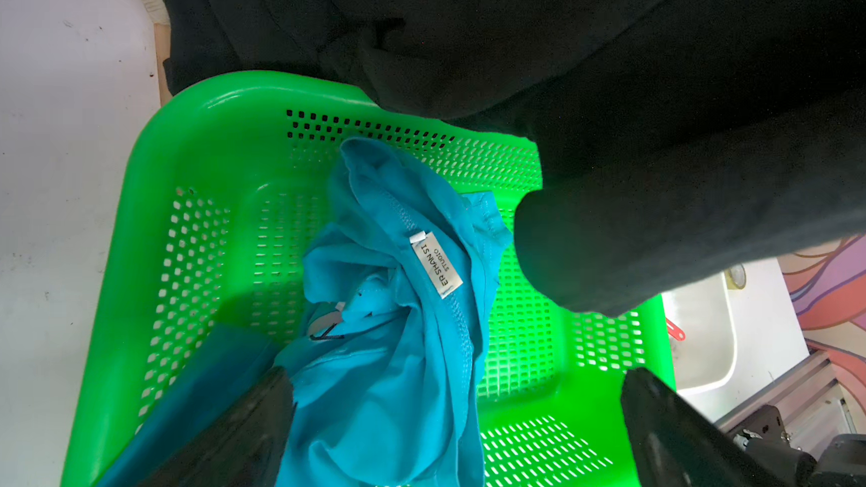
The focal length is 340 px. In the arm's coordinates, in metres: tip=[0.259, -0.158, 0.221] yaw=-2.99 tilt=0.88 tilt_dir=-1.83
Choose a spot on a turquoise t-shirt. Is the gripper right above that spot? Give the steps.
Turquoise t-shirt: pixel (403, 316)
Going straight down, the gripper lands at: (362, 346)
Gap right in the image ≈ 0.023 m
Gap up in the image ≈ 0.016 m
Image right, in the arm's axes = (cos(yaw), sin(yaw)) = (cos(-2.99), sin(-2.99)) = (-0.989, -0.151)
Image up, in the arm's axes = (-sin(yaw), cos(yaw)) = (0.151, -0.989)
Move = gap right * image right + gap up * image up = 0.023 * (-0.989, -0.151) + 0.016 * (0.151, -0.989) = (-0.020, -0.019) m
Goal = tip + move = (0.259, -0.158) + (-0.020, -0.019) = (0.239, -0.177) m
Length of the move = sqrt((-0.020)^2 + (-0.019)^2) = 0.028 m
Lined up (within 0.02 m)? 0.028 >= 0.02, so no
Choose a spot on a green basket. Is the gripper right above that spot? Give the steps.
Green basket: pixel (204, 135)
Going straight down, the gripper lands at: (362, 346)
Gap right in the image ≈ -0.099 m
Gap up in the image ≈ 0.109 m
Image right, in the arm's axes = (cos(yaw), sin(yaw)) = (cos(-2.99), sin(-2.99)) = (-0.989, -0.151)
Image up, in the arm's axes = (-sin(yaw), cos(yaw)) = (0.151, -0.989)
Move = gap right * image right + gap up * image up = -0.099 * (-0.989, -0.151) + 0.109 * (0.151, -0.989) = (0.114, -0.093) m
Goal = tip + move = (0.259, -0.158) + (0.114, -0.093) = (0.373, -0.251) m
Length of the move = sqrt(0.114^2 + (-0.093)^2) = 0.147 m
Lined up (within 0.02 m)? 0.147 >= 0.02, so no
